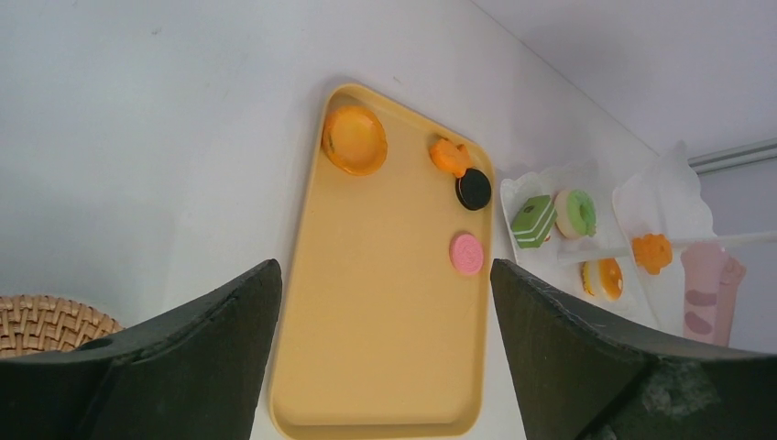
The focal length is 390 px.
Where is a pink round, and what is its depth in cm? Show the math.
Location: (465, 245)
Edges: (466, 234), (466, 274)
Span in the image = 274 - 234 = 40 px
True span ≈ 4.4 cm
Distance from the camera = focal length · true span / span in the image = 390 · 4.4 / 40 = 42.9 cm
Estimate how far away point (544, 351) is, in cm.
10.0
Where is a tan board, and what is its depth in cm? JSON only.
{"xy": [378, 368], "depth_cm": 34.9}
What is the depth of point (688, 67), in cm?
56.3
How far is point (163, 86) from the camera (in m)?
0.29
